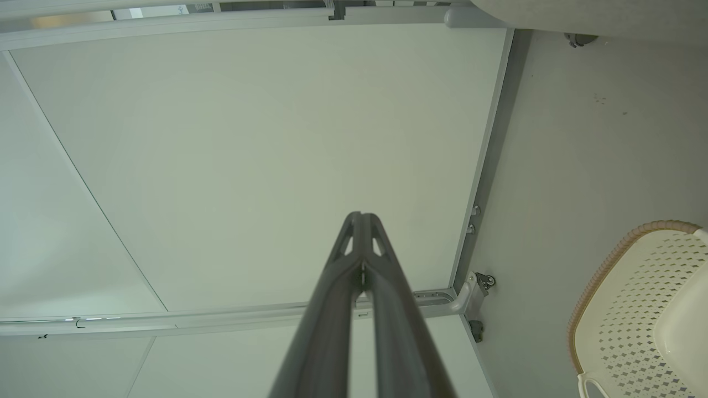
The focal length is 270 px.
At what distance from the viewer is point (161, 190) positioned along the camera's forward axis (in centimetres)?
80.2

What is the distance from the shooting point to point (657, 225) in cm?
29.7

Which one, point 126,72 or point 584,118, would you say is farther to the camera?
point 126,72

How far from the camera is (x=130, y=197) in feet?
2.649

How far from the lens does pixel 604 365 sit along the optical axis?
39.7 centimetres

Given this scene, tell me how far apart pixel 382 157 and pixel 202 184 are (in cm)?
54.1

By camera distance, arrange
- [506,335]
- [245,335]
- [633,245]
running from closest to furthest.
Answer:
[633,245] → [506,335] → [245,335]

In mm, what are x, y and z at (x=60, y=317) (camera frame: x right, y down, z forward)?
(-1229, 501, 1069)

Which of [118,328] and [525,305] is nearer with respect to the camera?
[525,305]

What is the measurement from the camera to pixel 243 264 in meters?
0.986

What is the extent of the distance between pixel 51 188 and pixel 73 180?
87mm

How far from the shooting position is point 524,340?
0.779 m

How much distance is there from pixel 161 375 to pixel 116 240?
489 millimetres

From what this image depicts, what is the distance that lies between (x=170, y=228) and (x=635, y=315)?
3.734 ft

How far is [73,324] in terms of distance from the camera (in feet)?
3.446

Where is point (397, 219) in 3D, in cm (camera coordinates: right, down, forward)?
(15.2, 7.6, 92.7)

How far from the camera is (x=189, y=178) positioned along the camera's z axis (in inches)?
31.08
